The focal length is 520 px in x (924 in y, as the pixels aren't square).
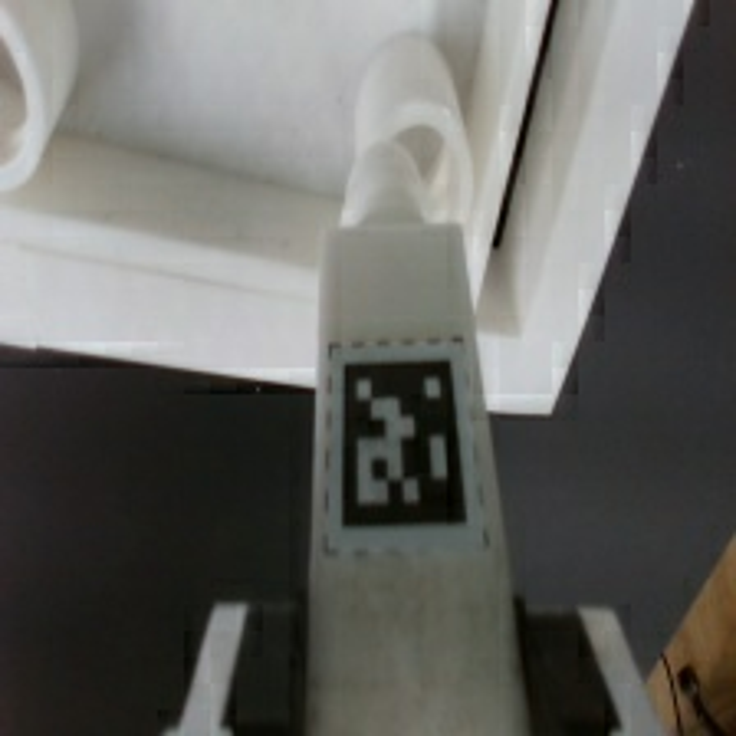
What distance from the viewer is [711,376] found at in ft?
0.74

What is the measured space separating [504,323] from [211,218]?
0.10m

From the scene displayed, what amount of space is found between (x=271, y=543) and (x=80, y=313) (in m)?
0.12

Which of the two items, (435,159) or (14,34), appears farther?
(435,159)

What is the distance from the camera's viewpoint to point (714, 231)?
19.8 centimetres

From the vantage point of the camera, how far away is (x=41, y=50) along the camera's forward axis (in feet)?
0.43

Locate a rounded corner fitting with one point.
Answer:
(409, 133)

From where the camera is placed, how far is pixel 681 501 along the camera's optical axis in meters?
0.26

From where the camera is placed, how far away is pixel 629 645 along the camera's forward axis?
309 millimetres

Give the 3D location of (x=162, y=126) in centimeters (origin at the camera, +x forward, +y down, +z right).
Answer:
(16.3, -4.2, -6.6)

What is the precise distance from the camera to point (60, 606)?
10.03 inches

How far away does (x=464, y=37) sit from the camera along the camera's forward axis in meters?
0.16

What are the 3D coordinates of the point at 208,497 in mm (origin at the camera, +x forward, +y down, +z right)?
(233, 34, -74)

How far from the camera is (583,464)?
0.24 m

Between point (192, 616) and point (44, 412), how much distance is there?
3.68 inches

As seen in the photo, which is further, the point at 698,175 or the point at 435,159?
the point at 698,175

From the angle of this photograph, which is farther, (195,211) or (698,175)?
(698,175)

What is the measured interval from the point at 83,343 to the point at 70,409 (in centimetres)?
5.9
